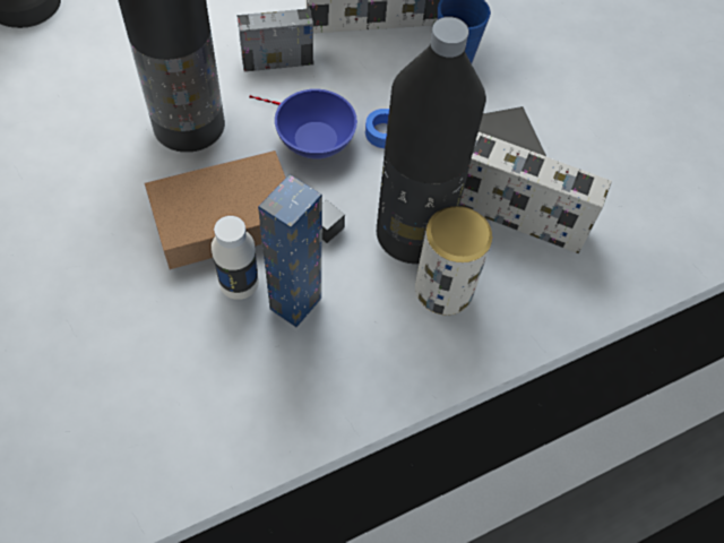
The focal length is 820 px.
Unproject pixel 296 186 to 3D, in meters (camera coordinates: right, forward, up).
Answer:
(-0.058, 0.733, 0.076)

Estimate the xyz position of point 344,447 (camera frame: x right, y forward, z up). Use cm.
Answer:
(-1.7, 81.9, -17.6)

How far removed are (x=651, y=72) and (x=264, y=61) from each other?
0.52m

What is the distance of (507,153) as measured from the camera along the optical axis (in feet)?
2.93

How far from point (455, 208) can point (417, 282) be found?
0.338 feet

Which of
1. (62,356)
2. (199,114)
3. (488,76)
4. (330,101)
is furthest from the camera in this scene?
(488,76)

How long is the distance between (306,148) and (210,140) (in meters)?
0.12

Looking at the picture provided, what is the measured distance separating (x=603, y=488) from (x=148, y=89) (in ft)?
2.31

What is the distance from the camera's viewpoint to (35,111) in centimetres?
101.4

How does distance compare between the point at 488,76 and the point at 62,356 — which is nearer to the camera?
the point at 62,356

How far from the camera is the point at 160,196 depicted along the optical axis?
911 millimetres

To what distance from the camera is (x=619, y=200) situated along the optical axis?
987 mm

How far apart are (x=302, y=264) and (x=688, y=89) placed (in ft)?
2.04

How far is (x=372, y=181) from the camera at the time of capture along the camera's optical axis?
98.4 cm

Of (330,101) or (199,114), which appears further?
(330,101)

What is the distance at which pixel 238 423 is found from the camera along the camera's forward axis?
2.713 ft

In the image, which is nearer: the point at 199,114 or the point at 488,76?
the point at 199,114

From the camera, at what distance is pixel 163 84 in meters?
0.89

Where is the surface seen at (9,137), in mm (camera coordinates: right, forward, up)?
(-423, 992, 161)

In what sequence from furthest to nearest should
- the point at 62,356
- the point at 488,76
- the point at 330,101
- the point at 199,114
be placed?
the point at 488,76 → the point at 330,101 → the point at 199,114 → the point at 62,356

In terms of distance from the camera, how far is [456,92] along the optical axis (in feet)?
2.33

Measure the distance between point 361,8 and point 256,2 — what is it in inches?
6.08

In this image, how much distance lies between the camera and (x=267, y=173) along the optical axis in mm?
933
